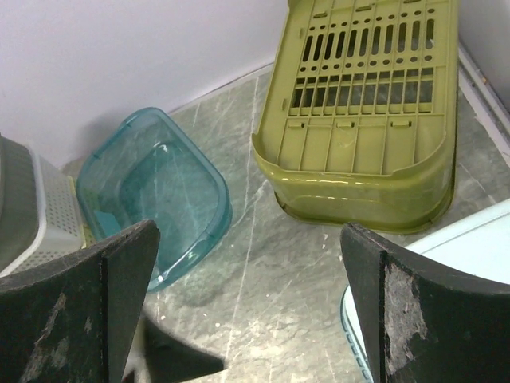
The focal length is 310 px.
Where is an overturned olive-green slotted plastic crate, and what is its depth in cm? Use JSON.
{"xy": [358, 119], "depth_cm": 37.9}
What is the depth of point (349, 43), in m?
0.431
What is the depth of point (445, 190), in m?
0.392
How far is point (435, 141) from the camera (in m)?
0.335
